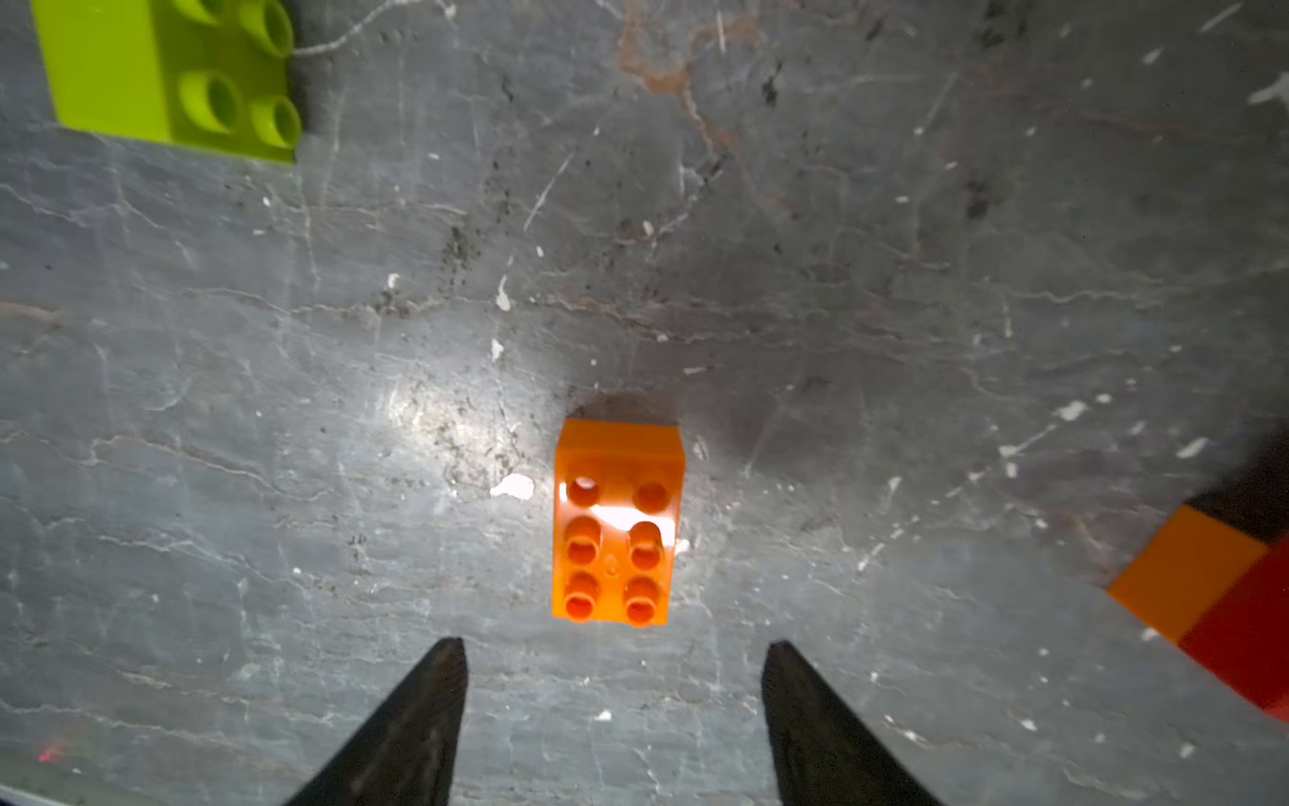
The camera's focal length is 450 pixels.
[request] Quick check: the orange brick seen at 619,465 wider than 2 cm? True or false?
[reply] true
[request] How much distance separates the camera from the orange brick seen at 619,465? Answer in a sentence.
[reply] The scene depth at the orange brick seen at 619,465 is 10.7 cm.
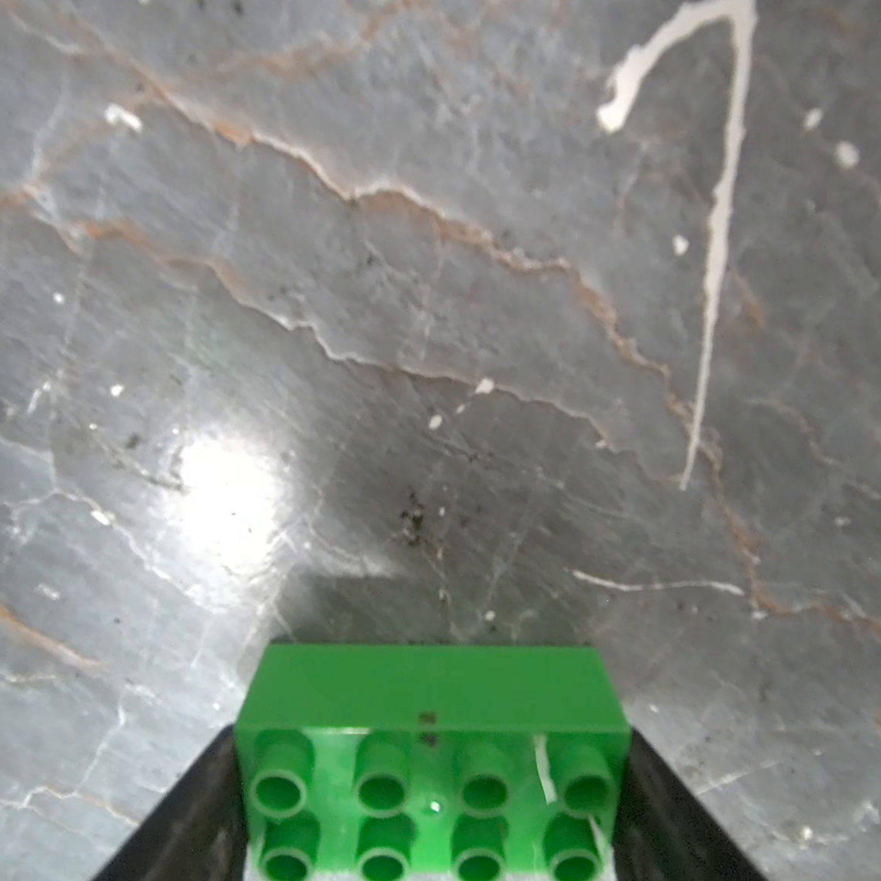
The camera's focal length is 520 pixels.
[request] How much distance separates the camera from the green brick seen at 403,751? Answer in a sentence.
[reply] The scene depth at the green brick seen at 403,751 is 8.2 cm.
